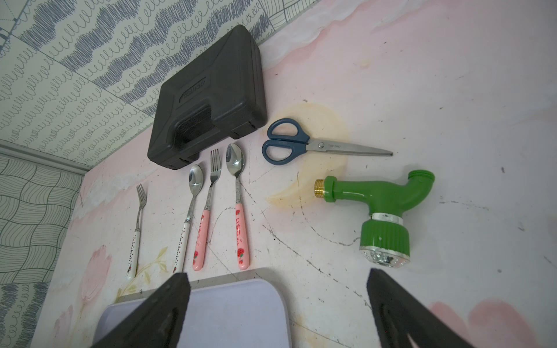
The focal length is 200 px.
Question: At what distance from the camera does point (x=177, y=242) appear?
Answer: 334 mm.

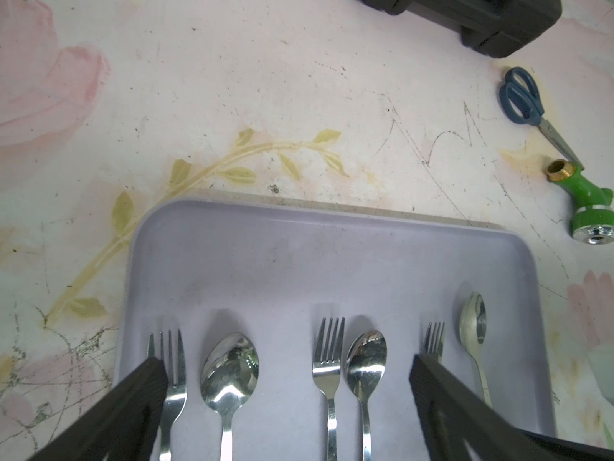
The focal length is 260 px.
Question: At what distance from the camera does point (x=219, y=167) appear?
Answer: 197 mm.

